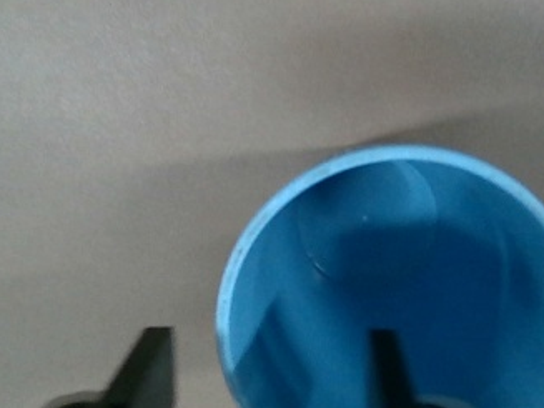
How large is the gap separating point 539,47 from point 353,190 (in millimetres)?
84

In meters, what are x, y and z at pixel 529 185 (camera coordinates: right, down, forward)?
(0.095, -0.007, 0.233)

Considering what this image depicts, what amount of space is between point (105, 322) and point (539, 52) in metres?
0.19

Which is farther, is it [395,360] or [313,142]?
[313,142]

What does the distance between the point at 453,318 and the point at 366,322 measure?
1.27 inches

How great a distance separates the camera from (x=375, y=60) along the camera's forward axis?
0.742ft

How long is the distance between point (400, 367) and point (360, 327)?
78mm

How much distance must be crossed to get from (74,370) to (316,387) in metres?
0.12

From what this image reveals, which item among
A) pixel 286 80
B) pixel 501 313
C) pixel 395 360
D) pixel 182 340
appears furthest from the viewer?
pixel 182 340

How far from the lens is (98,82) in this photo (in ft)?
0.77

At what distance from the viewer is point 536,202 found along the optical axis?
0.15m

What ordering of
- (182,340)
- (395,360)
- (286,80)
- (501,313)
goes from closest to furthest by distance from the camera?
1. (395,360)
2. (501,313)
3. (286,80)
4. (182,340)

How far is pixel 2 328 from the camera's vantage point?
0.26 metres

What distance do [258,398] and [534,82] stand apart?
5.89 inches

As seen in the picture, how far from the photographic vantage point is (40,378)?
0.26 meters

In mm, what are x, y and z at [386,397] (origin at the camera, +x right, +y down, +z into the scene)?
(23, 38, 129)

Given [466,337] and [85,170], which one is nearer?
[466,337]

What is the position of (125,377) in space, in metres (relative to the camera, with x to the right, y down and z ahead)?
(-0.030, 0.035, 0.138)

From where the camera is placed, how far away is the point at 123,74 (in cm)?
23.3

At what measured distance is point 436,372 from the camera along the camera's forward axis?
0.607 feet

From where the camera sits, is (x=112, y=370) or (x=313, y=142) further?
(x=112, y=370)

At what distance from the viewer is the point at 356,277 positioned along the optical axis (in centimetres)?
23.7

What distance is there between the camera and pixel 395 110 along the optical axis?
0.23 metres
